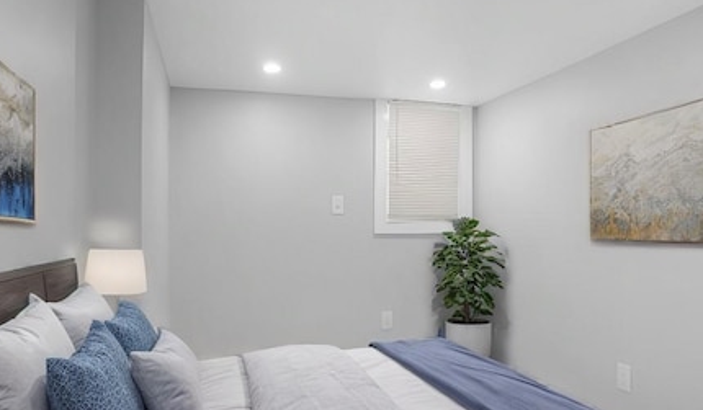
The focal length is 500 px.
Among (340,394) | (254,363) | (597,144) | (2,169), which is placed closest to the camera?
(2,169)

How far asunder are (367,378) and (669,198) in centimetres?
200

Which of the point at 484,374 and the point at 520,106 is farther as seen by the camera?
the point at 520,106

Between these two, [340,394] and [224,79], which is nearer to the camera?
[340,394]

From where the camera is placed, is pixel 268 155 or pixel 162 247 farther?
pixel 268 155

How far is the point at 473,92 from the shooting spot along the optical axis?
4.34 m

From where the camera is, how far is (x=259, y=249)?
4223 millimetres

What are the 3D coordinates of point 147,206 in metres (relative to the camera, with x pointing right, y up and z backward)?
(-1.14, -0.01, -2.79)

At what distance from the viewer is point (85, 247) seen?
7.84 feet

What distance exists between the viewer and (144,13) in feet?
8.60

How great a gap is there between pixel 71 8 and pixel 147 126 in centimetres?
74

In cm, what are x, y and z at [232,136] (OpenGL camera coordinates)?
(-99, 57, -422)

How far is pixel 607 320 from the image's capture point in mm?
3207

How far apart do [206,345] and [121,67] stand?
2399 millimetres

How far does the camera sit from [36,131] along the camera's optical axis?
1821 millimetres

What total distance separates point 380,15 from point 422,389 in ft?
6.47

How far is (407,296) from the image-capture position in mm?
4503

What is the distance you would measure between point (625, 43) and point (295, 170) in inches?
102

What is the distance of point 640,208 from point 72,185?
3035 millimetres

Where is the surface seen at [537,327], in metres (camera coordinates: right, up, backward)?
(1.47, -0.97, -3.90)

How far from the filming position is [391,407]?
1.73 metres

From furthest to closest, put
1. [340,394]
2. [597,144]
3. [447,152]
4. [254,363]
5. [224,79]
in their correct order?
[447,152]
[224,79]
[597,144]
[254,363]
[340,394]

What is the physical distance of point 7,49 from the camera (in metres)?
1.60
